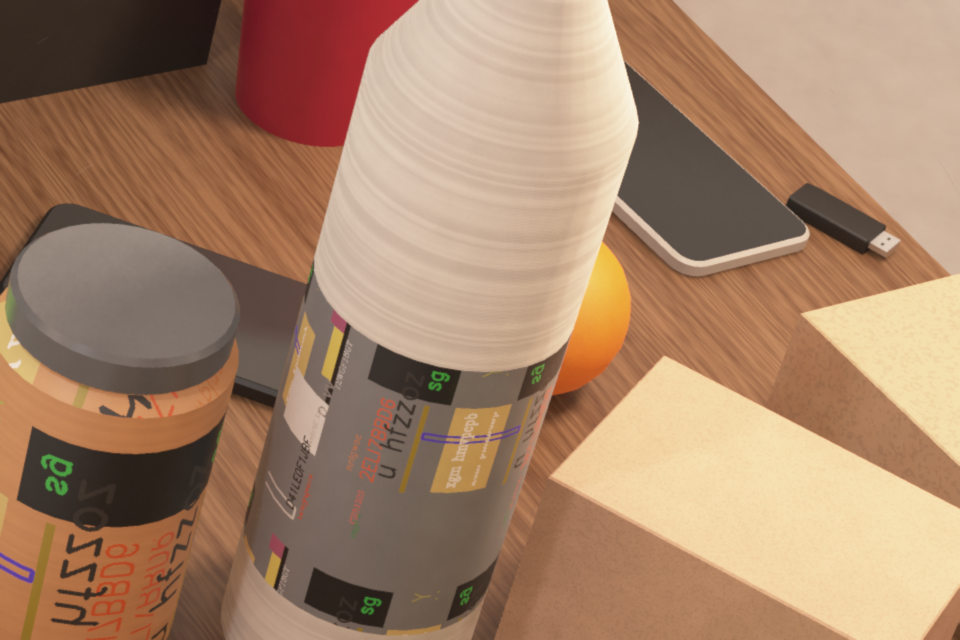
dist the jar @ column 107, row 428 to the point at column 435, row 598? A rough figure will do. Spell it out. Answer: One hundred thirty-five millimetres
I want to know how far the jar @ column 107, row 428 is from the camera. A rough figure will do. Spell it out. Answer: One thousand forty-nine millimetres
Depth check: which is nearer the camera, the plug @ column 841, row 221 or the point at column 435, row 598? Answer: The point at column 435, row 598
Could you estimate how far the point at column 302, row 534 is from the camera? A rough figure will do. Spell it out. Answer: One thousand one hundred four millimetres
